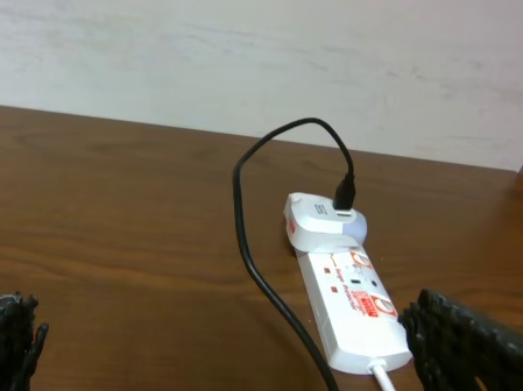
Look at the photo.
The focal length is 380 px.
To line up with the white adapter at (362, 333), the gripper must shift right.
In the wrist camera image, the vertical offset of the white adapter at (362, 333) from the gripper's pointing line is 13.5 centimetres down.
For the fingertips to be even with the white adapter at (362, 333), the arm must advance 13.4 centimetres.
